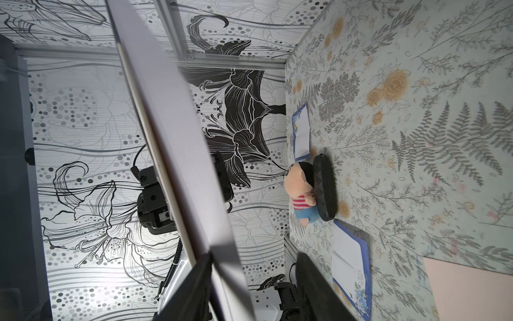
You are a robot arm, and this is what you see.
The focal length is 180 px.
How far is it, along the gripper's heading, from the fingertips to the plush doll located at (x=298, y=182)?
1. 37.8 centimeters
2. 9.9 centimeters
3. 19.4 centimeters
4. 73.7 centimeters
1
Quick one: lateral offset from the jaws to the plush doll located at (x=298, y=182)?
1. right: 12.4 centimeters
2. left: 12.4 centimeters
1
